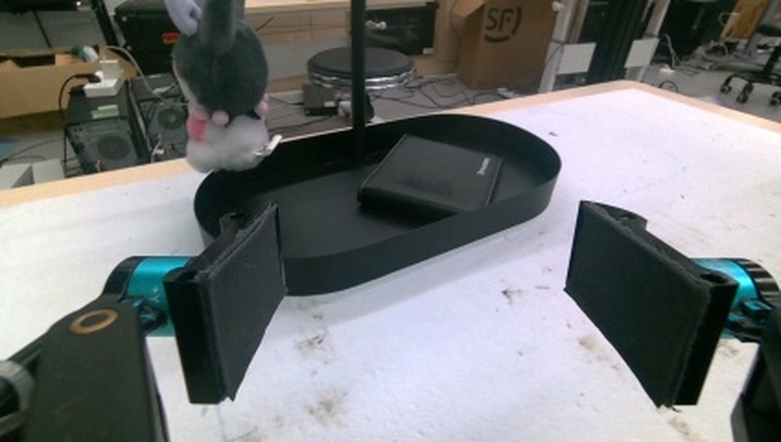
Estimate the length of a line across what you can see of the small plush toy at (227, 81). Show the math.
Real size: about 5.5 cm
Opposite edges: (182, 88), (268, 75)
Apparent size = sqrt((268 - 182)^2 + (88 - 75)^2) = 87 px
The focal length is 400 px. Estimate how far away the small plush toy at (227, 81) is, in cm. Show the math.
Depth = focal length * real size / apparent size = 400 * 5.5 / 87 = 25.3 cm
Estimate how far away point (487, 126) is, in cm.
40.2
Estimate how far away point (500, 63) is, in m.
2.54
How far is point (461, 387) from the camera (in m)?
0.20
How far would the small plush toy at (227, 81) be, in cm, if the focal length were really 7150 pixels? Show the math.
Depth = focal length * real size / apparent size = 7150 * 5.5 / 87 = 452.0 cm
